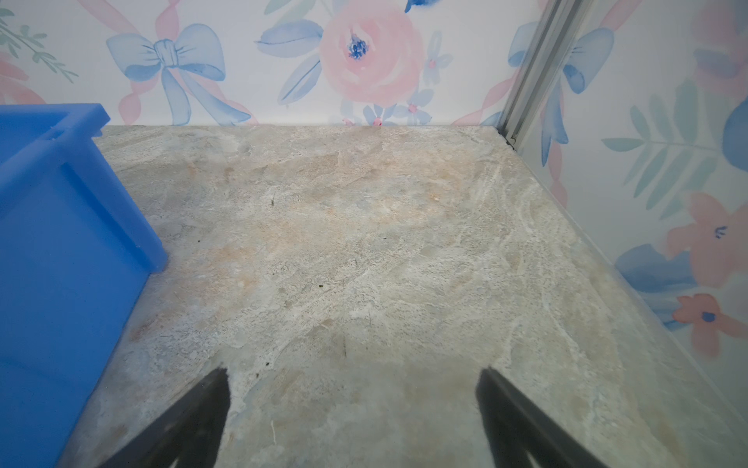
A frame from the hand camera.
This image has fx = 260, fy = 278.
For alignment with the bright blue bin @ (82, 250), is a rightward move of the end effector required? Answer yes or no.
No
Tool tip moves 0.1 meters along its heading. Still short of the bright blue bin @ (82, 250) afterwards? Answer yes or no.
No
